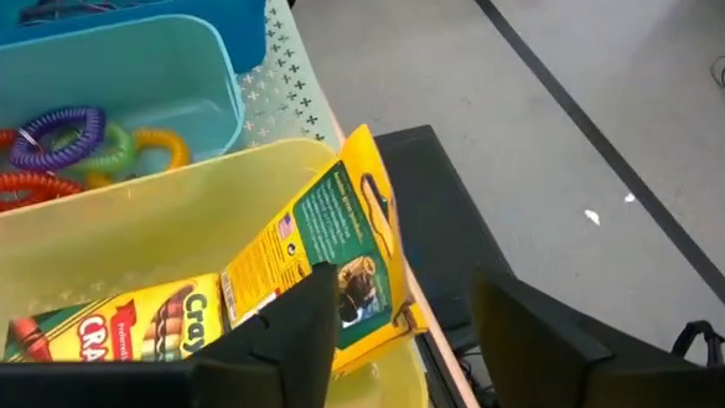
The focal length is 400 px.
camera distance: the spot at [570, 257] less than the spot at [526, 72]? Yep.
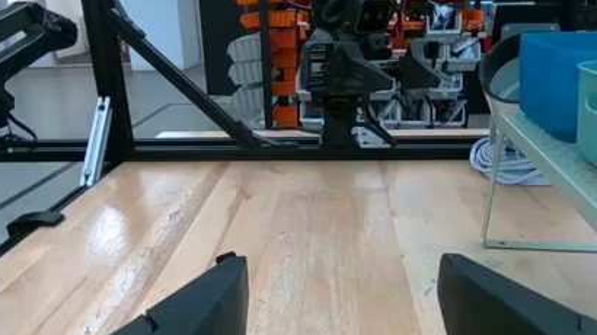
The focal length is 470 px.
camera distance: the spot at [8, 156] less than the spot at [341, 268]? Nope.
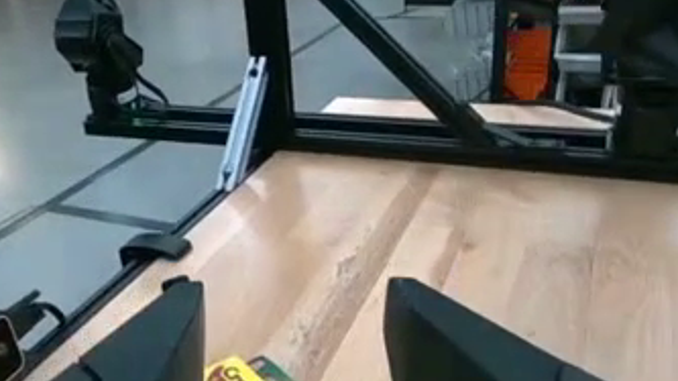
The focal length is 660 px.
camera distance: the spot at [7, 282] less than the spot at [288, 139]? Nope.
